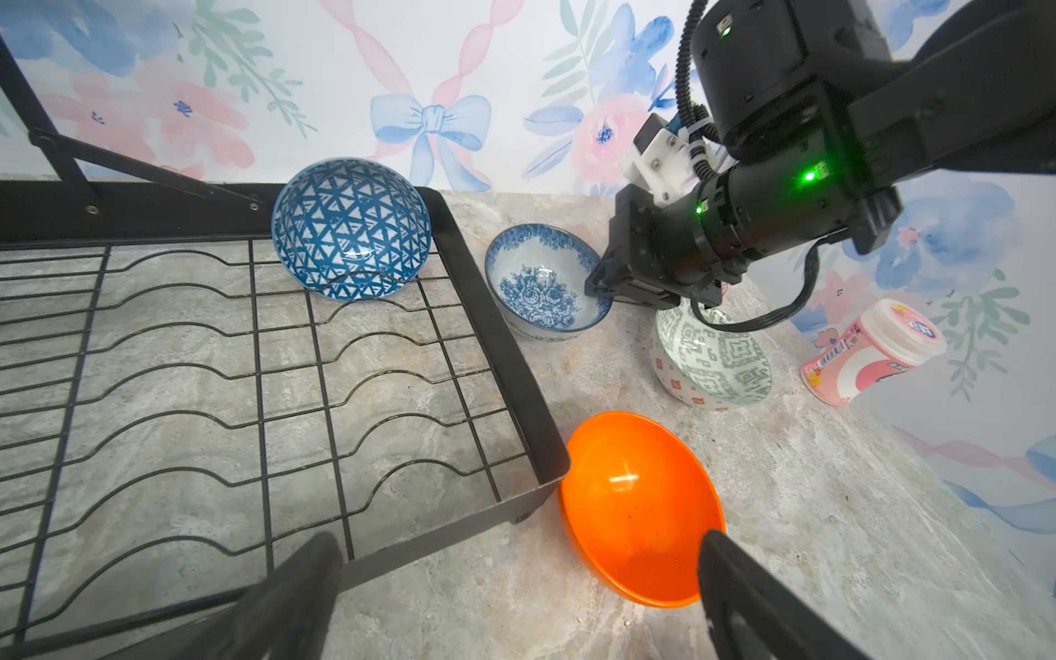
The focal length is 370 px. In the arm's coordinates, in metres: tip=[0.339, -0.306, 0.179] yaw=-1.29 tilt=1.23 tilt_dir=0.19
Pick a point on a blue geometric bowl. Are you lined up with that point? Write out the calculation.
Blue geometric bowl: at (351, 229)
Where the gripper would land, going straight down: (442, 642)
Gap right in the picture ≈ -0.123 m
Gap up in the picture ≈ 0.263 m
Picture right, in the arm's axes = (cos(yaw), sin(yaw)) = (cos(-1.29), sin(-1.29)) = (0.277, -0.961)
Picture up, in the arm's axes = (-sin(yaw), cos(yaw)) = (0.961, 0.277)
Move = gap right · picture right + gap up · picture up = -0.123 · (0.277, -0.961) + 0.263 · (0.961, 0.277) = (0.219, 0.191) m
New position = tip + move = (0.339, -0.306) + (0.219, 0.191) = (0.558, -0.115) m
Distance to move = √(0.219² + 0.191²) = 0.291 m
Lined up (within 0.02 m)? 0.291 ≥ 0.02, so no
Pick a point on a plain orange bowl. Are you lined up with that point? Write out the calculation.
Plain orange bowl: at (634, 502)
Where the gripper would land, going straight down: (442, 642)
Gap right in the picture ≈ 0.128 m
Gap up in the picture ≈ 0.078 m
Picture right, in the arm's axes = (cos(yaw), sin(yaw)) = (cos(-1.29), sin(-1.29)) = (0.277, -0.961)
Picture up, in the arm's axes = (-sin(yaw), cos(yaw)) = (0.961, 0.277)
Move = gap right · picture right + gap up · picture up = 0.128 · (0.277, -0.961) + 0.078 · (0.961, 0.277) = (0.110, -0.101) m
New position = tip + move = (0.339, -0.306) + (0.110, -0.101) = (0.449, -0.407) m
Distance to move = √(0.110² + (-0.101)²) = 0.149 m
Lined up (within 0.02 m)? 0.149 ≥ 0.02, so no
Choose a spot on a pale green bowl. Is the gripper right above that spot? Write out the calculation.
Pale green bowl: at (719, 353)
Where the gripper would land, going straight down: (442, 642)
Gap right in the picture ≈ 0.258 m
Gap up in the picture ≈ 0.231 m
Picture right, in the arm's axes = (cos(yaw), sin(yaw)) = (cos(-1.29), sin(-1.29)) = (0.277, -0.961)
Picture up, in the arm's axes = (-sin(yaw), cos(yaw)) = (0.961, 0.277)
Move = gap right · picture right + gap up · picture up = 0.258 · (0.277, -0.961) + 0.231 · (0.961, 0.277) = (0.293, -0.184) m
New position = tip + move = (0.339, -0.306) + (0.293, -0.184) = (0.632, -0.490) m
Distance to move = √(0.293² + (-0.184)²) = 0.346 m
Lined up (within 0.02 m)? 0.346 ≥ 0.02, so no
